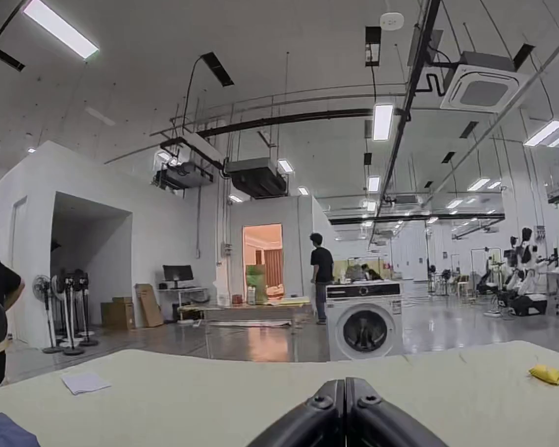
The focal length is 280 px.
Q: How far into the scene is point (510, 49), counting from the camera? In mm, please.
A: around 3640 mm
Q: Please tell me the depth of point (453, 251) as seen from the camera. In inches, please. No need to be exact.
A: around 276 in
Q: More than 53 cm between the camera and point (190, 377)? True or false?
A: true
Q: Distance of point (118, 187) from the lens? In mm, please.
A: around 5178 mm
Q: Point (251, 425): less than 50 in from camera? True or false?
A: true
